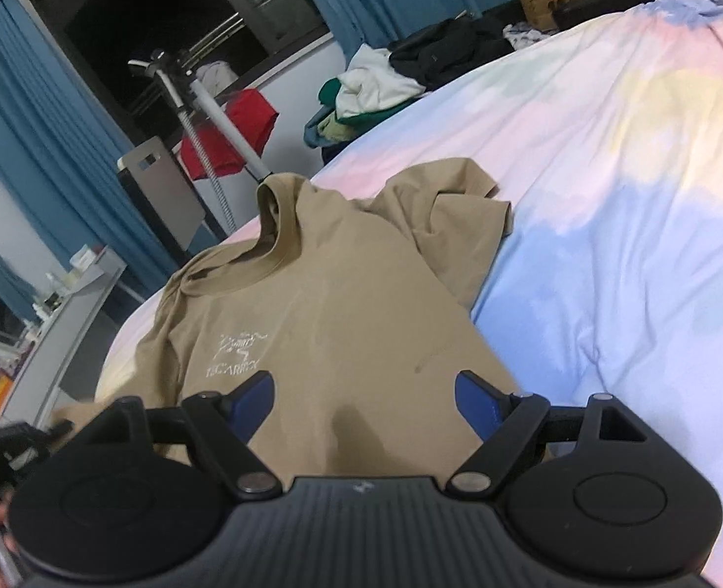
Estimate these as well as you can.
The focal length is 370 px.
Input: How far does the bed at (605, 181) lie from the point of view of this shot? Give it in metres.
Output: The bed at (605, 181) sits about 0.241 metres away.
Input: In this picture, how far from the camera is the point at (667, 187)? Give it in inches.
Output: It's roughly 8.0 inches from the lens.
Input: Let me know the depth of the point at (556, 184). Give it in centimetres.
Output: Approximately 26.8 centimetres.
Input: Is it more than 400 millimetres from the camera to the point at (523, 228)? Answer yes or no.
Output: No.
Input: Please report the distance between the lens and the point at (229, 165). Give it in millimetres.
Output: Maybe 1227 millimetres.
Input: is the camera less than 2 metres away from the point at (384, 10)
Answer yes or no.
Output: Yes.
